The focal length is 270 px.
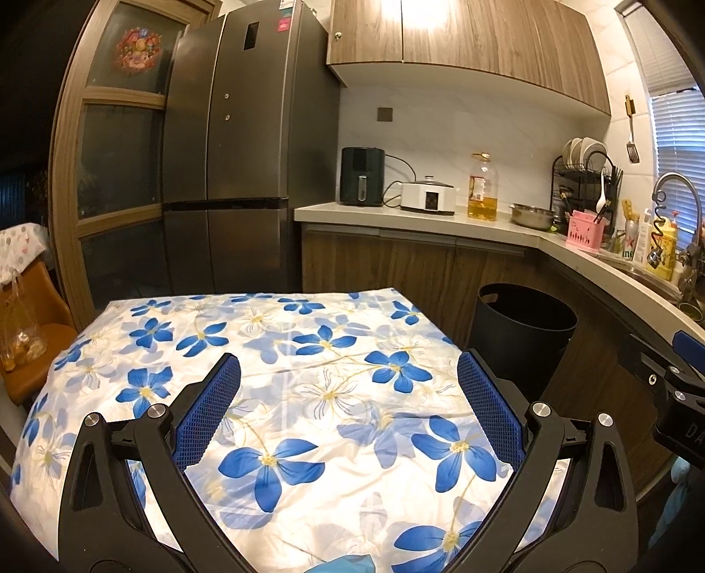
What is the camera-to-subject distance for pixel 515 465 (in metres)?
0.055

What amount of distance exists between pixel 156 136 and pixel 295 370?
1451mm

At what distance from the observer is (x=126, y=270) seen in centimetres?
98.7

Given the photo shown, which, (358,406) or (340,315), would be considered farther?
(340,315)

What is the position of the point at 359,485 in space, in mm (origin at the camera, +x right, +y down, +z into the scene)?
(10, 198, 203)

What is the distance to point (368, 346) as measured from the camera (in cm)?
42.7

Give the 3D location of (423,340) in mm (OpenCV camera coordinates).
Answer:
(133, 108, 462)

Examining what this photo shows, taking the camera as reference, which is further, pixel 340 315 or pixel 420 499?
pixel 340 315

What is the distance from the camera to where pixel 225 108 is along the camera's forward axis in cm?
83.6

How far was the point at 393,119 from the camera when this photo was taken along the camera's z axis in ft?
4.353

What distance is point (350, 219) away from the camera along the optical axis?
1003 mm

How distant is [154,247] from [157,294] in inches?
10.28

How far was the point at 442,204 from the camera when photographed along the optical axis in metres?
1.131

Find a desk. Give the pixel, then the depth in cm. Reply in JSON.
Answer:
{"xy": [282, 352], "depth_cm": 39.1}

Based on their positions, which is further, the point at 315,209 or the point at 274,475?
the point at 315,209

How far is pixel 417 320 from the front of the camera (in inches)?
21.52

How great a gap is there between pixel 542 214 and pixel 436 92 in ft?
2.927

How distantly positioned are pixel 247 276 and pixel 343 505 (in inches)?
39.36
